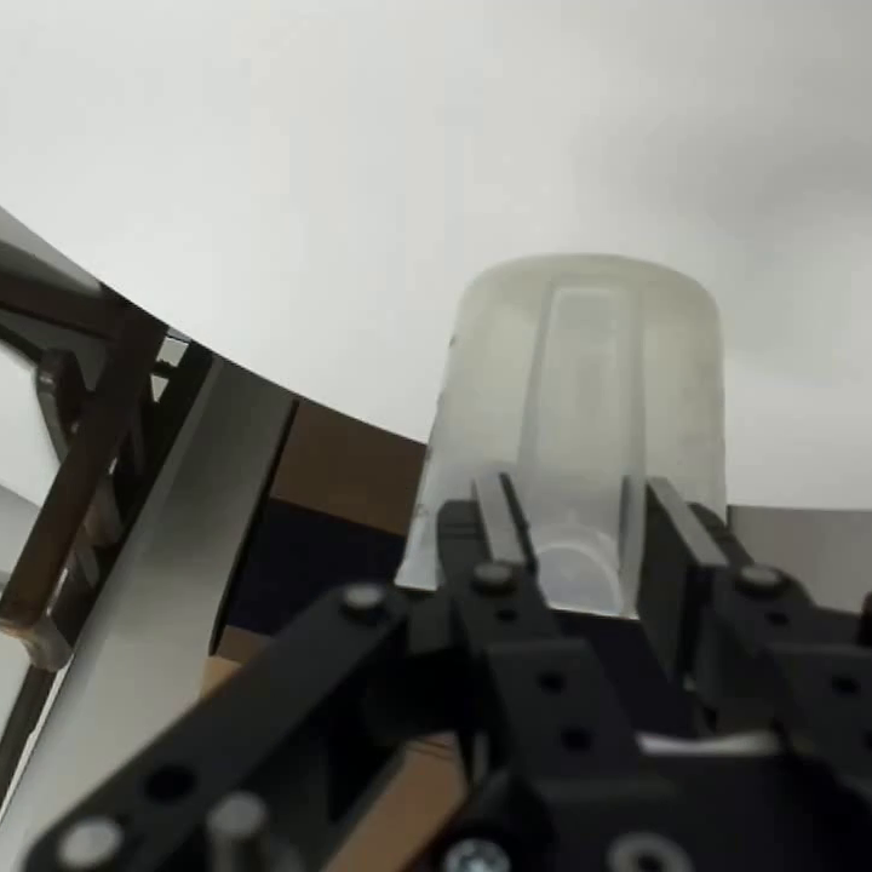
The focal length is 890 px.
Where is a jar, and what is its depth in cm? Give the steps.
Pixel: (587, 388)
Endpoints: (436, 410), (724, 453)
Apparent size = √((724 - 436)² + (453 - 410)²) = 291 px
Physical size ≈ 6.1 cm
Depth = focal length × physical size / apparent size = 890 × 6.1 / 291 = 18.7 cm
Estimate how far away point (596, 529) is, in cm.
16.5
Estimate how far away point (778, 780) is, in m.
0.093
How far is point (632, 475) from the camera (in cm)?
16.9
